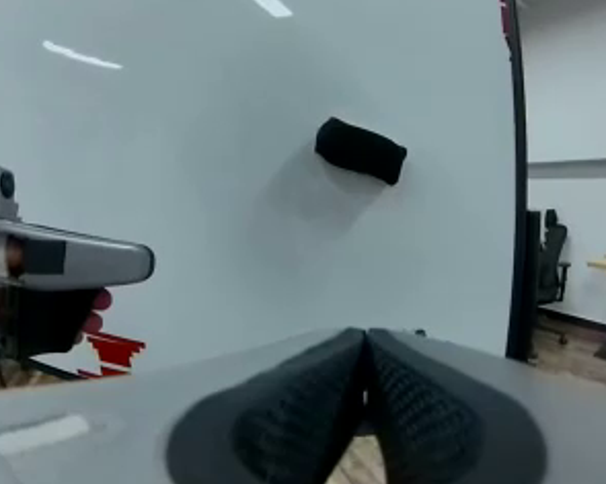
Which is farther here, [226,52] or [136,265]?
[226,52]

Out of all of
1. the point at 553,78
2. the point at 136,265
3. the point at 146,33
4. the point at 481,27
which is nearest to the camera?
the point at 136,265

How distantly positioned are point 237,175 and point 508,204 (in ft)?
1.31

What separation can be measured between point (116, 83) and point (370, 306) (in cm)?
51.7

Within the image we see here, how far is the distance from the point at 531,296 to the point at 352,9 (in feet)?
1.73

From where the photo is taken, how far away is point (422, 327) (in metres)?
0.43

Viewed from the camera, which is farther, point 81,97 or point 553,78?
point 553,78

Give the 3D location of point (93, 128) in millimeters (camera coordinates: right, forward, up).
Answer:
(-341, 441, 163)

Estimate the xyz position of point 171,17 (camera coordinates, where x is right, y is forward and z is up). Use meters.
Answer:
(-0.224, 0.401, 0.337)

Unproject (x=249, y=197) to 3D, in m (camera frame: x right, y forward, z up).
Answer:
(-0.074, 0.429, 0.059)

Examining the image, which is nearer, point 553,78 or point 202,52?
point 202,52

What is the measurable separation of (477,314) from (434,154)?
25.3cm

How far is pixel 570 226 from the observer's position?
2.16m

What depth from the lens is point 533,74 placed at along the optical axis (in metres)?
2.21

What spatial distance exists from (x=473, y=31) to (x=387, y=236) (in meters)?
0.35

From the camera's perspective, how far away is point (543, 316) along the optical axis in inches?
95.12

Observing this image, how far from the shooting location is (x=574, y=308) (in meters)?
2.16

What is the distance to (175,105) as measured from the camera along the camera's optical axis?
0.42 metres

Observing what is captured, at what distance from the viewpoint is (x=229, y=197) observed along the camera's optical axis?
43.2cm

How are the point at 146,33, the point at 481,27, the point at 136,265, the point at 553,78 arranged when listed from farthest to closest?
the point at 553,78, the point at 146,33, the point at 481,27, the point at 136,265

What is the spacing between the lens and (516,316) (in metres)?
0.42

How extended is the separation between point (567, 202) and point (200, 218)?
306.1cm

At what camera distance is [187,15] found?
0.40 metres
